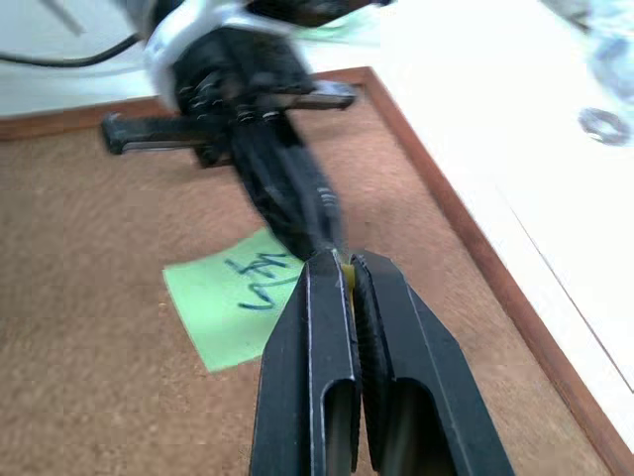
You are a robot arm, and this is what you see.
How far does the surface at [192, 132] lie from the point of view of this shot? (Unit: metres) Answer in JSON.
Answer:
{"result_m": 0.163}
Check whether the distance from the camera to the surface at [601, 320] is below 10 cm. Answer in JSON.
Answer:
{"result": false}
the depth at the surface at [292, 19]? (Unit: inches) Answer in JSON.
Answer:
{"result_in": 5.9}
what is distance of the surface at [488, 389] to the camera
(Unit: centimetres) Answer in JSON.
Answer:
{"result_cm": 20.7}
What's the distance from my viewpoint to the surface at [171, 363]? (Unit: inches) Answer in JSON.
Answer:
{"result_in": 7.3}
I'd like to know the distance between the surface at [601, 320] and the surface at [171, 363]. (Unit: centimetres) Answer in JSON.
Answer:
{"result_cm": 26.7}
